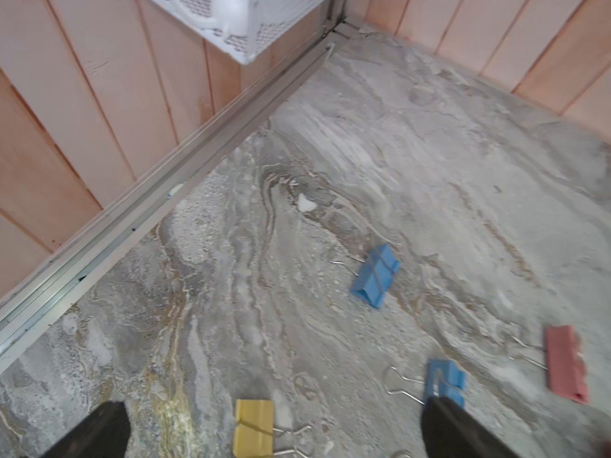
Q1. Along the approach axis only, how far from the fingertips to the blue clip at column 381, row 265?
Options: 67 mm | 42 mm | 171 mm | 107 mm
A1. 171 mm

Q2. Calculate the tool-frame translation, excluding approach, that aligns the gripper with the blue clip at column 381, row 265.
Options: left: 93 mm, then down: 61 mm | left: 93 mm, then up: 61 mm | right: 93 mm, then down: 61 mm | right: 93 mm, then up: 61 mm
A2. right: 93 mm, then down: 61 mm

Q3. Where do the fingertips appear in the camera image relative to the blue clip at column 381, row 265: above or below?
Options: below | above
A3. below

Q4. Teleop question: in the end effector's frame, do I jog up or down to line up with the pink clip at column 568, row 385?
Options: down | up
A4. down

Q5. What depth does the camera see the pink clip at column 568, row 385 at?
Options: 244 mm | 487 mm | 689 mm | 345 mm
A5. 244 mm

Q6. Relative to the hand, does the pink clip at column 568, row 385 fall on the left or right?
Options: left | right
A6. right

